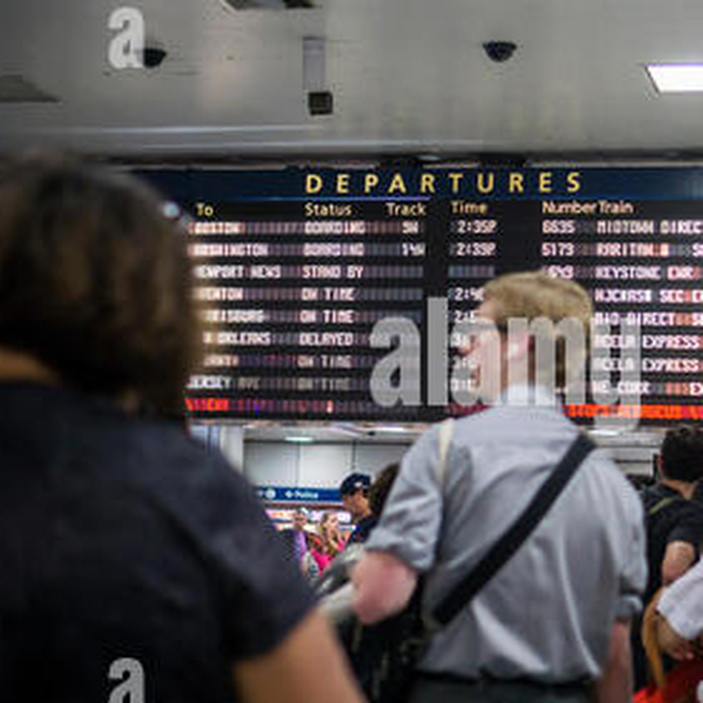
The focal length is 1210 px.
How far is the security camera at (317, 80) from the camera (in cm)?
509.4
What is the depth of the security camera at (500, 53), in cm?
496.9
